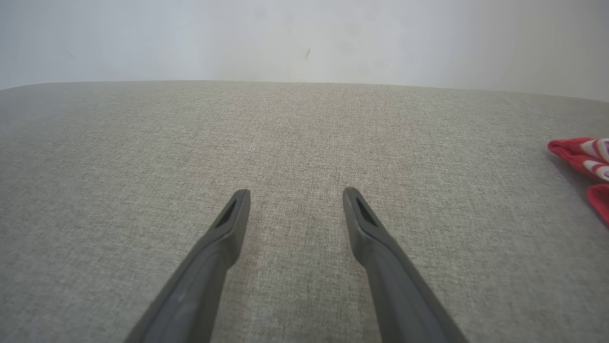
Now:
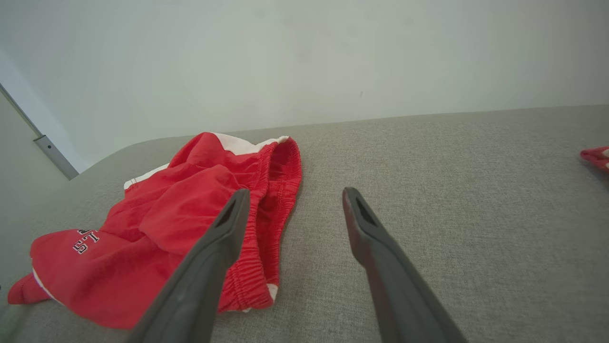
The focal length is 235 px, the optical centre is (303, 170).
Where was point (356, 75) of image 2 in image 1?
[301, 28]
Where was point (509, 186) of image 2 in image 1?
[456, 181]
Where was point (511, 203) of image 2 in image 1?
[455, 208]
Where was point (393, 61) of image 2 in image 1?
[346, 17]
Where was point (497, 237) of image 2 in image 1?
[428, 266]
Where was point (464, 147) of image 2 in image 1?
[406, 123]
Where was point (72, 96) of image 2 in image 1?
out of view
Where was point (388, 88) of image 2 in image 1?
[338, 51]
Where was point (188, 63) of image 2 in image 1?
out of view
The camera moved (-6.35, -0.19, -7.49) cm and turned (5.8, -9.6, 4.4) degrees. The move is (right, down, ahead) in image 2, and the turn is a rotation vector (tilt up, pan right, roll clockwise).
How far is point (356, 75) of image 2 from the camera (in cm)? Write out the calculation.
Same point in image 1: (301, 28)
Lens distortion: small
Corrected for the turn = (301, 28) rotated by (-5.8, 9.6, -4.4) degrees = (330, 57)
Disparity in x = 330 - 356 = -26 px
Pixels from centre = 330 - 303 = 27 px
Depth = (focal length * move right - pixels from centre * move ahead) / disparity = (235 * (-6.35) - 27 * (-7.49)) / (-26) = (-1492.25 - (-202.23)) / (-26) = -1290.02 / (-26) = 49.6 cm
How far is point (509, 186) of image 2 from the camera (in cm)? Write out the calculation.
Same point in image 1: (456, 181)
Lens distortion: too large to triangulate
Depth: about 19.1 cm
